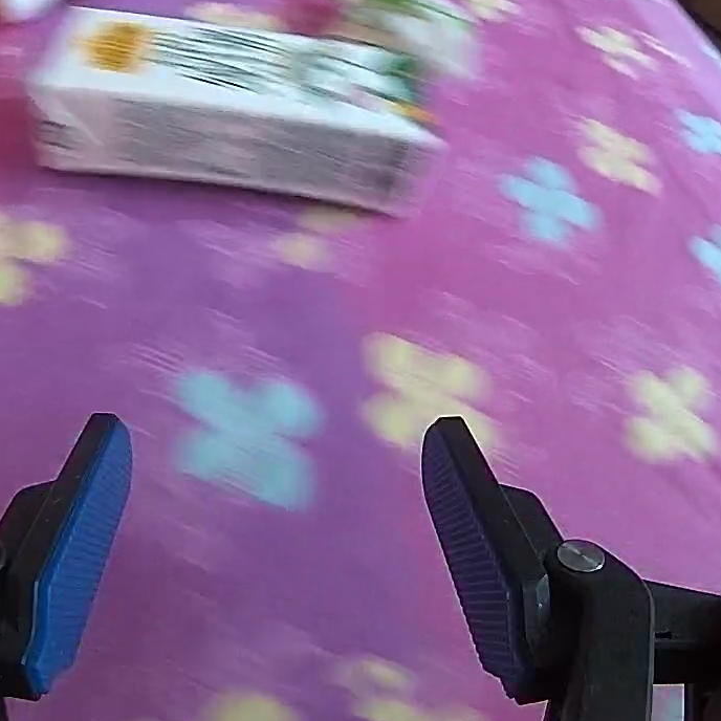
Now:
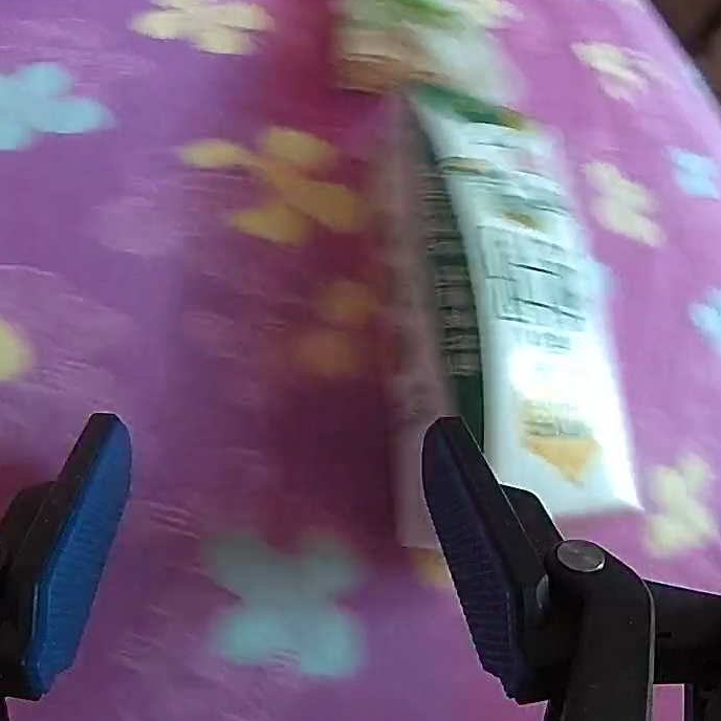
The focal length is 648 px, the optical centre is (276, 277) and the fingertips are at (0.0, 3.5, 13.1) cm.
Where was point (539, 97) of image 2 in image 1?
[531, 72]
